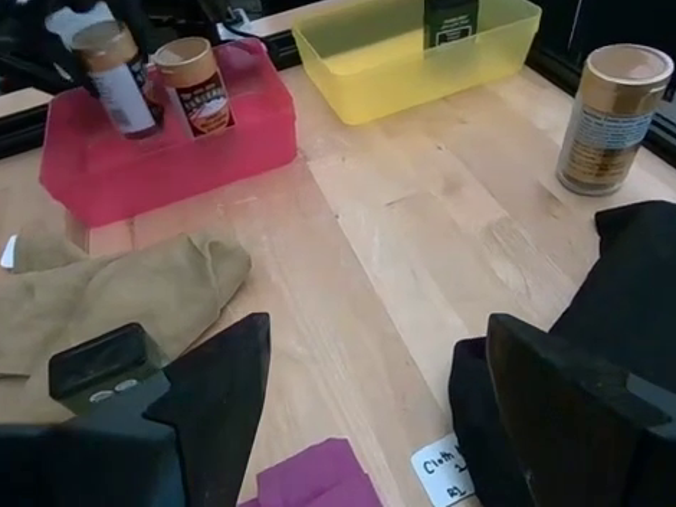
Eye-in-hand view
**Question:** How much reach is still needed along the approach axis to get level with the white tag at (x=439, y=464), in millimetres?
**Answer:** about 127 mm

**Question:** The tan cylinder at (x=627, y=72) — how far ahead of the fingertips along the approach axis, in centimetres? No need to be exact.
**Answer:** about 27 cm

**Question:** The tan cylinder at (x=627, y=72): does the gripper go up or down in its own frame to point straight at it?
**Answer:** up

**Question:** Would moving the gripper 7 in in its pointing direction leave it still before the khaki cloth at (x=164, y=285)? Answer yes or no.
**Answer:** yes

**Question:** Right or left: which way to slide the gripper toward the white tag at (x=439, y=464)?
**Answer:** right

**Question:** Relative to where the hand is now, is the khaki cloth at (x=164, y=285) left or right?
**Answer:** left

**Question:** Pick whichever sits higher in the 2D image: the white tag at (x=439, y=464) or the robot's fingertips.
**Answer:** the robot's fingertips

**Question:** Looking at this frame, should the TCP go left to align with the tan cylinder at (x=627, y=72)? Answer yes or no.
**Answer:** no

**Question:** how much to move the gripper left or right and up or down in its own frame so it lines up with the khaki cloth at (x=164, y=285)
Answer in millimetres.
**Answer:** 146 mm left, then 99 mm down

